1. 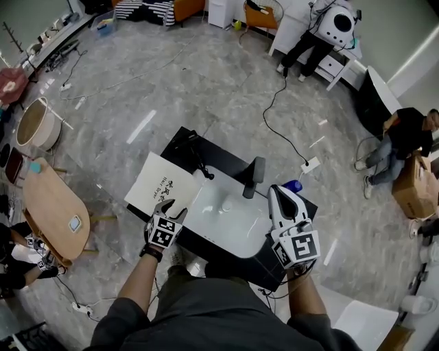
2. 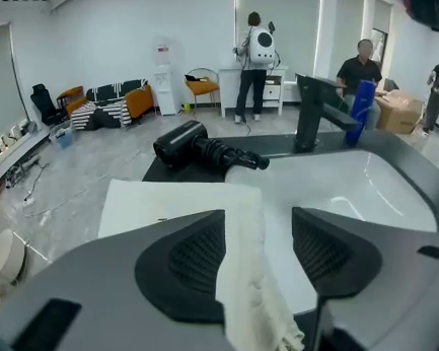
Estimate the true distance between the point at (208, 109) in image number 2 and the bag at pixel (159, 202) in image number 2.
264.1 cm
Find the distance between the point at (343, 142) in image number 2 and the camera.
34.6 cm
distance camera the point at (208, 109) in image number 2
261.7 cm
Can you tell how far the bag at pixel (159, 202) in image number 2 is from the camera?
27.3 cm
